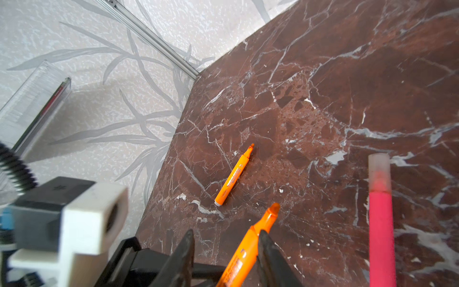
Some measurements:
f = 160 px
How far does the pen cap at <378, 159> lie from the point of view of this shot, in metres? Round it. 0.15 metres
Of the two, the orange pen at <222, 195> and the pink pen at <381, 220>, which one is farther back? The orange pen
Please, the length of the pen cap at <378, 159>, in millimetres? 35 millimetres
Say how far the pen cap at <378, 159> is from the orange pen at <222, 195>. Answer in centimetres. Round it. 21 centimetres
